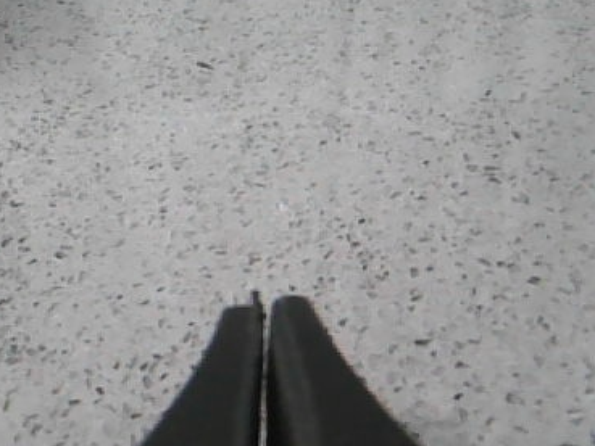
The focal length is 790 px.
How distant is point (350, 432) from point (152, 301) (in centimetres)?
10.8

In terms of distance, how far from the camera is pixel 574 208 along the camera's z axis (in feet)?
0.642

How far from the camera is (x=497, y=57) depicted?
24.8cm

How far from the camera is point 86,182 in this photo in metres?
0.215

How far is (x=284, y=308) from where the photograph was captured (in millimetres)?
111

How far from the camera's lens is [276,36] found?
0.267 m

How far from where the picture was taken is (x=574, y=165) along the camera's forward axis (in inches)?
8.16

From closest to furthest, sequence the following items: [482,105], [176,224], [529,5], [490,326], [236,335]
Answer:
[236,335], [490,326], [176,224], [482,105], [529,5]

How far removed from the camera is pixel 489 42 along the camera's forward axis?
0.254 m

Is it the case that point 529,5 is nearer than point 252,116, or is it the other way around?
point 252,116

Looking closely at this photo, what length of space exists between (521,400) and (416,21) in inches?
5.93

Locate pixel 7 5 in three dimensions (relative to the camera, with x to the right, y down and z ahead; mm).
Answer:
(-113, -84, 298)

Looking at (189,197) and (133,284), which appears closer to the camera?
(133,284)

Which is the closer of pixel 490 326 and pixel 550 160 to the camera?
pixel 490 326

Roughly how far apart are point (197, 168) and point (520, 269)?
0.088 meters

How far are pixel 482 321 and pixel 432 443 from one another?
1.24 inches

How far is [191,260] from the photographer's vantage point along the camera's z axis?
0.191 meters

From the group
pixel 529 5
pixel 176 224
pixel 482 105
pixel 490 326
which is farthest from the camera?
pixel 529 5

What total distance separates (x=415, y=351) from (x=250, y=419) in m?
0.088

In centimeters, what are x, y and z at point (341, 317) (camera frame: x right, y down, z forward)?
(0.9, 2.0, 17.5)

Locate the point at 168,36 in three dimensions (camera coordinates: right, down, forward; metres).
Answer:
(-0.045, -0.066, 0.272)

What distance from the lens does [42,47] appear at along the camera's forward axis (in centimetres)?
27.2

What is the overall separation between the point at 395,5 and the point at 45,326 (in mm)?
169
